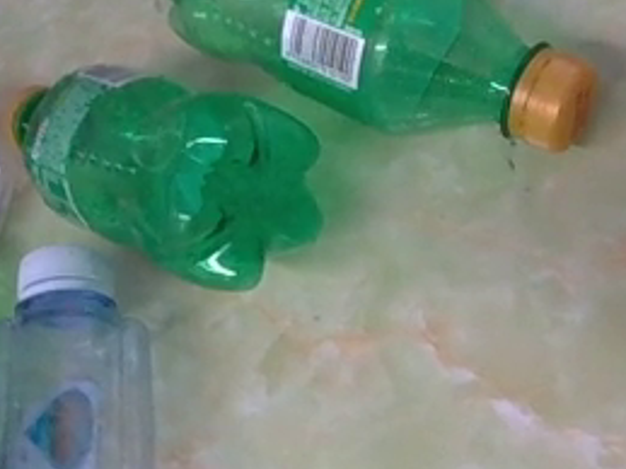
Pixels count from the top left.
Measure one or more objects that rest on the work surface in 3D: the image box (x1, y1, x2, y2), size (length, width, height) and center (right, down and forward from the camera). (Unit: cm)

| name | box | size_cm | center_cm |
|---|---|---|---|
| green plastic bottle | [12, 65, 321, 290] | [12.1, 5.6, 6.7] | [-5.2, -1.9, 33.3] |

